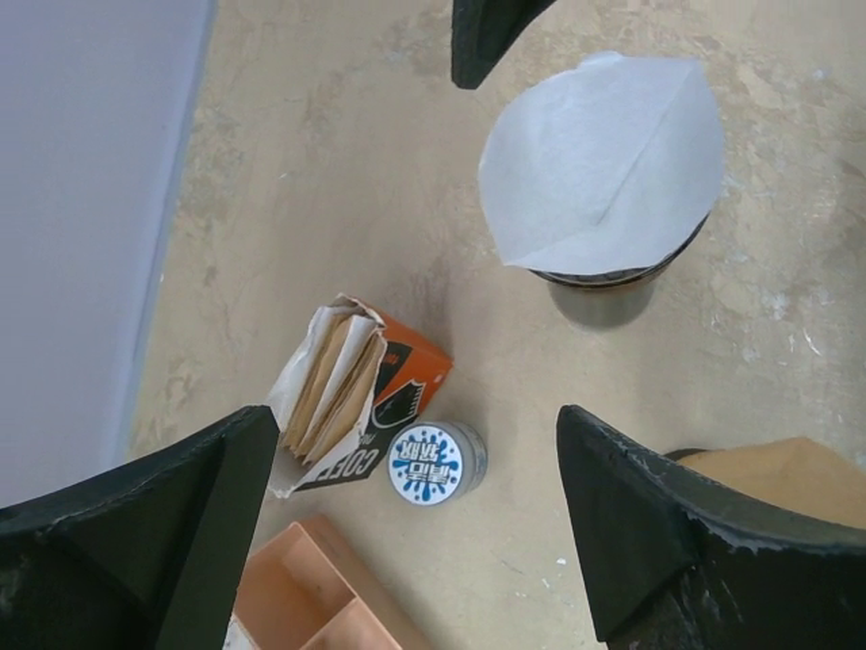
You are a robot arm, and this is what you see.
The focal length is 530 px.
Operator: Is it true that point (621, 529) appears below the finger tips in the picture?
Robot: Yes.
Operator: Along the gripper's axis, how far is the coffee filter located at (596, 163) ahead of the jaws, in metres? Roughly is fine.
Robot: 0.13 metres.
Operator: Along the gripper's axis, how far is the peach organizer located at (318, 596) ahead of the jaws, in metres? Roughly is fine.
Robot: 0.06 metres.
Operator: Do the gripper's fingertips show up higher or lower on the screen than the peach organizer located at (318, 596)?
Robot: Higher.
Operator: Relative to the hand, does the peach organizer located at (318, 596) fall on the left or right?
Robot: Left.
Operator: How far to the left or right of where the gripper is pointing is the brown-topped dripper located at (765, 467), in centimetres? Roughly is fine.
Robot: 14 centimetres to the right.
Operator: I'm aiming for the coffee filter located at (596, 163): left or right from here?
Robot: Right.
